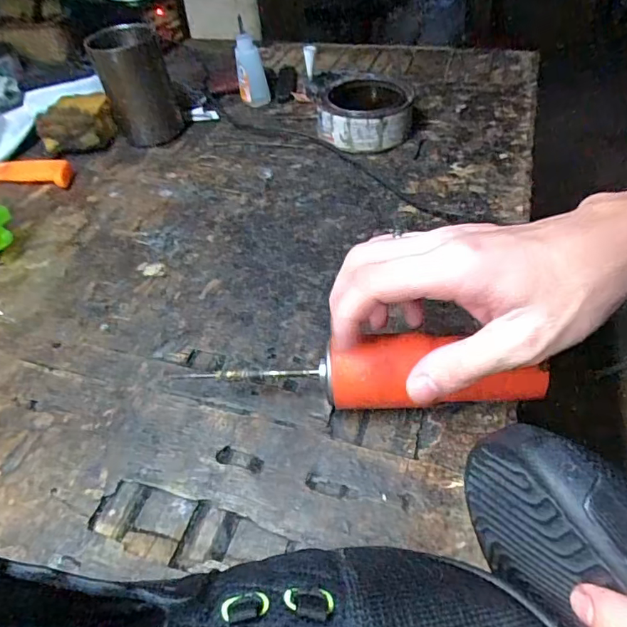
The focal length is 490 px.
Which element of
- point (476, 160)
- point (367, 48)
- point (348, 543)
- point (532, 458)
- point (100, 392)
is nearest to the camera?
point (532, 458)

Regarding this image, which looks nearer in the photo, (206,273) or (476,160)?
(206,273)

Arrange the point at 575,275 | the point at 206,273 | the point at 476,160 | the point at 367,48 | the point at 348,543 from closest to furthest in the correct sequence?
1. the point at 575,275
2. the point at 348,543
3. the point at 206,273
4. the point at 476,160
5. the point at 367,48

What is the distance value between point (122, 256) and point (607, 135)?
1.797 ft

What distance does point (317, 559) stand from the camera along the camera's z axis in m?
0.202

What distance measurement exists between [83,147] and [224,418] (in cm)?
42.3

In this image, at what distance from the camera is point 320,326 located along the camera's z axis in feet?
1.194

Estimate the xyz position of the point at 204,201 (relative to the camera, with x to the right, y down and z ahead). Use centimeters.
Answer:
(-10.9, -11.2, 48.9)

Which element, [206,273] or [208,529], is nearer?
[208,529]

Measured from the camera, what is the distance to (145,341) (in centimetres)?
36.7

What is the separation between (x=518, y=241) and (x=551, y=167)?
1.468 feet

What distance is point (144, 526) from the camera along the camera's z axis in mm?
274

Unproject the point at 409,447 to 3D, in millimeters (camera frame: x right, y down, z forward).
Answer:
(58, 80, 293)

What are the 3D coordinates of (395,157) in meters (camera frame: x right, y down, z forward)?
(0.087, -0.167, 0.521)

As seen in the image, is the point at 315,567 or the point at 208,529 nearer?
the point at 315,567

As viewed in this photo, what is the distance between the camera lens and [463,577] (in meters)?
0.199

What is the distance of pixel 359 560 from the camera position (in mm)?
203

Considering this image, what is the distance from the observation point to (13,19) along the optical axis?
782 millimetres

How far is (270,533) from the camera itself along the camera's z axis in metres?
0.265

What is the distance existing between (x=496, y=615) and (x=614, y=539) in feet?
0.186

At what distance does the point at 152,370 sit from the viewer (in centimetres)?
34.7

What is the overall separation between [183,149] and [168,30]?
1.179ft

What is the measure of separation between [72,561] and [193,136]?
0.480 meters
